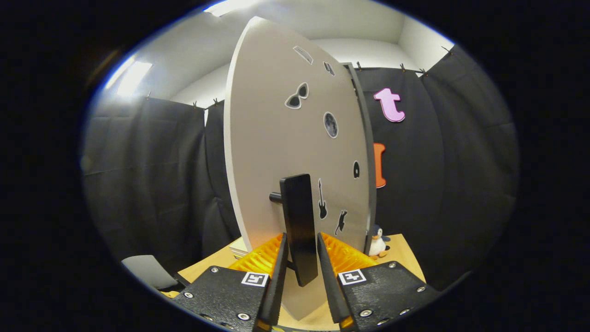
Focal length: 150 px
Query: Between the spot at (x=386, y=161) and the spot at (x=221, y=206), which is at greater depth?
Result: spot at (x=221, y=206)
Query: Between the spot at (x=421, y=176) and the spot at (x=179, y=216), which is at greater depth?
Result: spot at (x=179, y=216)
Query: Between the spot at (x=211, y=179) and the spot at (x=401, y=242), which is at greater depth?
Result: spot at (x=211, y=179)
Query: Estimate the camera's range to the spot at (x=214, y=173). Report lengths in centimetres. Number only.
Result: 104.6
